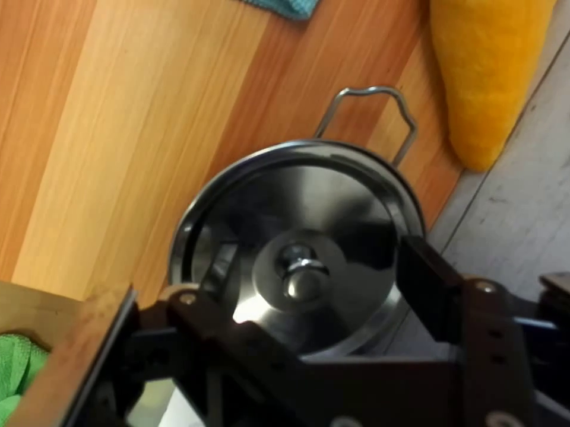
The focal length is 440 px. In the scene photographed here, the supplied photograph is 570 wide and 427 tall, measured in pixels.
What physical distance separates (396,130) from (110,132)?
0.120 m

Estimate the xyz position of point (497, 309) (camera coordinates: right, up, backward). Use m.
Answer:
(0.051, -0.023, -0.109)

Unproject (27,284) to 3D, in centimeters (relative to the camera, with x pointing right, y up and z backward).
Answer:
(-11.0, -3.0, -17.8)

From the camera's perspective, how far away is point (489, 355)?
0.089 meters

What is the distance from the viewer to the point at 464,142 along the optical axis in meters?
0.188

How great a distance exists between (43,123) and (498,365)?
6.47 inches

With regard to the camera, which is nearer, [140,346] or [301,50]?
[140,346]

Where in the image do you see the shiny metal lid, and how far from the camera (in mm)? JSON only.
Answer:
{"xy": [296, 201], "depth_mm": 170}

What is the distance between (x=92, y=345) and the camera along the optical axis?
91 millimetres

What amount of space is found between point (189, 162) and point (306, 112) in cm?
5.3

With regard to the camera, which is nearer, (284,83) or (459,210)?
(284,83)

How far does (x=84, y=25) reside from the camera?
0.499 ft

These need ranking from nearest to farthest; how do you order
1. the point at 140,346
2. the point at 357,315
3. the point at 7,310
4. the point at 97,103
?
the point at 140,346 < the point at 97,103 < the point at 357,315 < the point at 7,310

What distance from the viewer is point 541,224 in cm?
16.7

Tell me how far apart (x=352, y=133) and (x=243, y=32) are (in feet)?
0.202

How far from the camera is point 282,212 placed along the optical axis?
0.170 meters

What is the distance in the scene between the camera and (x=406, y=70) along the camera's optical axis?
184 mm

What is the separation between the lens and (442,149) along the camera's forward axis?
20.2 centimetres

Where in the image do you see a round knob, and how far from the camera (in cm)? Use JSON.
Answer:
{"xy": [306, 282], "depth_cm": 17.5}
